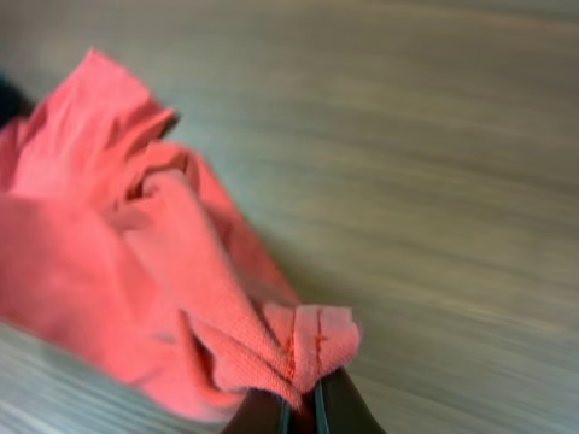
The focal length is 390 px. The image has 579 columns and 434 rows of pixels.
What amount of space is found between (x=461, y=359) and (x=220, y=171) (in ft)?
1.049

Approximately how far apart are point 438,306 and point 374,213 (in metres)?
0.113

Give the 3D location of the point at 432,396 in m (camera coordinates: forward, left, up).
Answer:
(0.342, -0.128, -0.160)

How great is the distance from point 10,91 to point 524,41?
2.083 ft

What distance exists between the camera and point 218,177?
1.499 ft

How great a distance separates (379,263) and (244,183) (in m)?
0.175

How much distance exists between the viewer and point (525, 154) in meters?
0.408

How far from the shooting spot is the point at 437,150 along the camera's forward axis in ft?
1.400

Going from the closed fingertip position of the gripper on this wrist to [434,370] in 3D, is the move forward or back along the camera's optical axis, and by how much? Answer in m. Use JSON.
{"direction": "forward", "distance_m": 0.254}

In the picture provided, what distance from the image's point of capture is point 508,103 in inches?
17.07

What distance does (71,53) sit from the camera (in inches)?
22.38

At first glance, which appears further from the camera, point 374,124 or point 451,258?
point 374,124

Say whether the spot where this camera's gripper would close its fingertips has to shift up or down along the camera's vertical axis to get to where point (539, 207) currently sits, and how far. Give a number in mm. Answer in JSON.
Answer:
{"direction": "up", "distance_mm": 44}

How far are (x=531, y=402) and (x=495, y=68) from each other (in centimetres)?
36.4

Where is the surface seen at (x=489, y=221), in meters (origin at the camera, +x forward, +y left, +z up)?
(0.390, -0.205, -0.004)

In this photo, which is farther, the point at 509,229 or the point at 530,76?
the point at 530,76

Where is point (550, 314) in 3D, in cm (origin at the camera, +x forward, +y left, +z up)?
(35.0, -24.4, -9.1)

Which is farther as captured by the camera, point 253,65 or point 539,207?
point 253,65

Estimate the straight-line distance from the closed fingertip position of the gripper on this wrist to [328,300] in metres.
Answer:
0.298

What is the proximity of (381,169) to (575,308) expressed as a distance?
22.9 centimetres

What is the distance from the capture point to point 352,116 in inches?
18.07

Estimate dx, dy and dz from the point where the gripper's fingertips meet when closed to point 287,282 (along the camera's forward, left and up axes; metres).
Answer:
(0.305, 0.006, -0.032)

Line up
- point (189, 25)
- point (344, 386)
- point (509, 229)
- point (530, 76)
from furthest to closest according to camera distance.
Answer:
1. point (189, 25)
2. point (530, 76)
3. point (509, 229)
4. point (344, 386)

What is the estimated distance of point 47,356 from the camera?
412 millimetres

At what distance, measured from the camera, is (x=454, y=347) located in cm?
35.3

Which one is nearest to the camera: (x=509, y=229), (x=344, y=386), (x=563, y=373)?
(x=344, y=386)

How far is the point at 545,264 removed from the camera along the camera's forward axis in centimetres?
36.6
